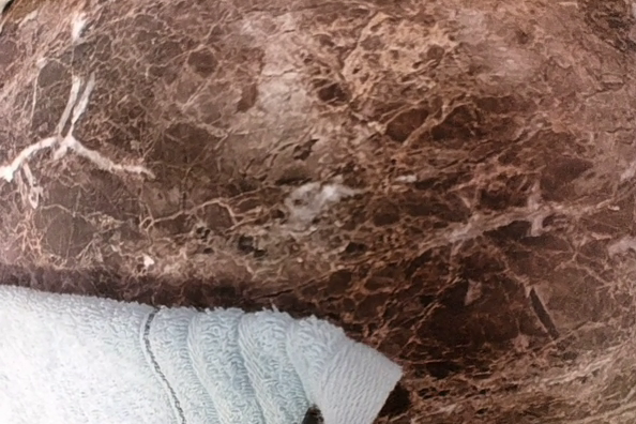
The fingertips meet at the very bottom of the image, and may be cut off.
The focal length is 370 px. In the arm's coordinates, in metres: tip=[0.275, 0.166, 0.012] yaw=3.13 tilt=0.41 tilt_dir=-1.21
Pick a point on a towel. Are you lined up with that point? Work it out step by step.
Towel: at (126, 396)
Where the gripper would land: (334, 422)
Offset right in the image ~ -0.071 m
Offset up in the image ~ -0.003 m
Image right, in the arm's axes = (cos(yaw), sin(yaw)) = (cos(3.13), sin(3.13)) = (-1.000, 0.012)
Image up, in the arm's axes = (-sin(yaw), cos(yaw)) = (-0.012, -1.000)
Move = offset right * image right + offset up * image up = -0.071 * (-1.000, 0.012) + (-0.003) * (-0.012, -1.000) = (0.071, 0.002) m
Target = tip + move = (0.275, 0.166) + (0.071, 0.002) = (0.346, 0.168) m
Distance to move = sqrt(0.071**2 + 0.002**2) = 0.071 m
Lined up (within 0.02 m)? 0.071 >= 0.02, so no
